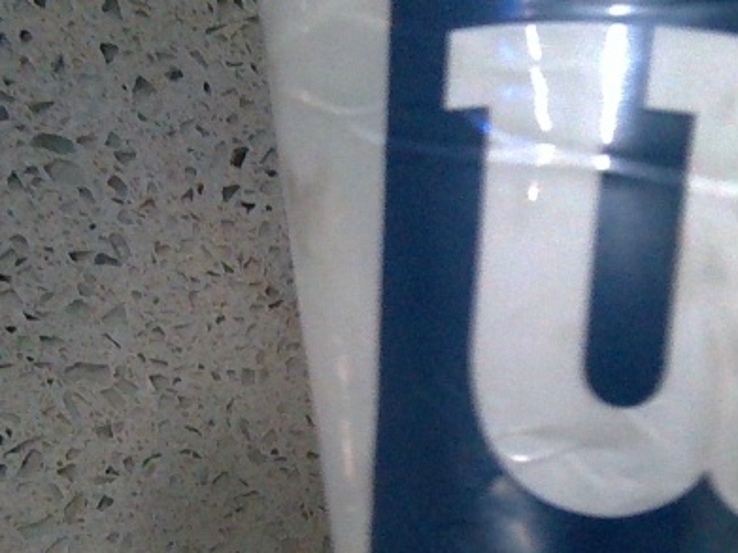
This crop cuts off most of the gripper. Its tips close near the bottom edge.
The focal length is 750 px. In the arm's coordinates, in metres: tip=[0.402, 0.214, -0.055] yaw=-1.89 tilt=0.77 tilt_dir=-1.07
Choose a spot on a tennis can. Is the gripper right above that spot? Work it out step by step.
Tennis can: pixel (612, 393)
Going straight down, the gripper lands at: (349, 511)
Offset right in the picture ~ -0.019 m (measured parallel to the ground, though from here the point appears right of the landing spot)
Offset up in the picture ~ 0.021 m
Picture right, in the arm's axes = (cos(yaw), sin(yaw)) = (cos(-1.89), sin(-1.89)) = (-0.314, -0.949)
Picture up, in the arm's axes = (-sin(yaw), cos(yaw)) = (0.949, -0.314)
Move = offset right * picture right + offset up * picture up = -0.019 * (-0.314, -0.949) + 0.021 * (0.949, -0.314) = (0.026, 0.011) m
New position = tip + move = (0.402, 0.214) + (0.026, 0.011) = (0.428, 0.225) m
Distance to move = sqrt(0.026**2 + 0.011**2) = 0.028 m
Lined up (within 0.02 m)? 0.028 >= 0.02, so no
